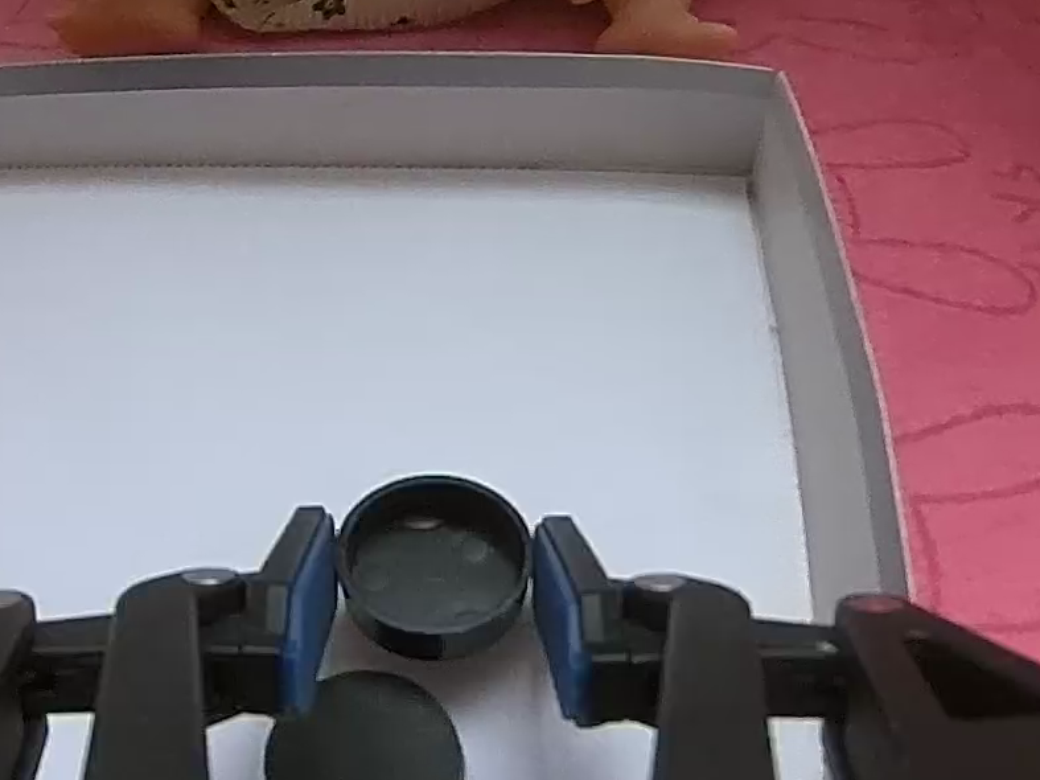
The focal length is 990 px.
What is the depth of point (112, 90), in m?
0.247
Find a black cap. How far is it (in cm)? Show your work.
Location: (435, 561)
Edges: (434, 476), (434, 660)
Span in the image = 660 - 476 = 184 px
Actual span ~ 3.1 cm
Distance = focal length * actual span / span in the image = 990 * 3.1 / 184 = 16.7 cm
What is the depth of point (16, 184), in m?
0.261
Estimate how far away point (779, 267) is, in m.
0.214
